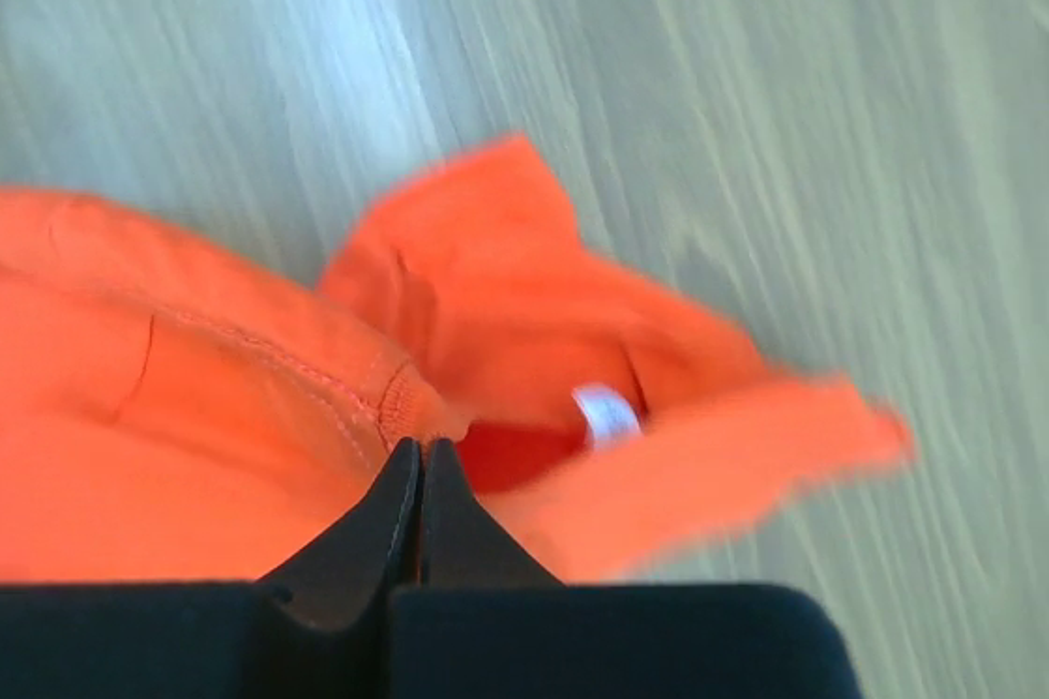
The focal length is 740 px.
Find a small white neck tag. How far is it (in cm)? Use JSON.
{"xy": [604, 411], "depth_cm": 29.1}
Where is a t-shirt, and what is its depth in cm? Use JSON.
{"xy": [132, 392], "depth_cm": 28.4}
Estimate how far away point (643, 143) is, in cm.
29.8
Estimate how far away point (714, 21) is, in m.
0.29
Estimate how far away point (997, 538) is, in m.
0.34
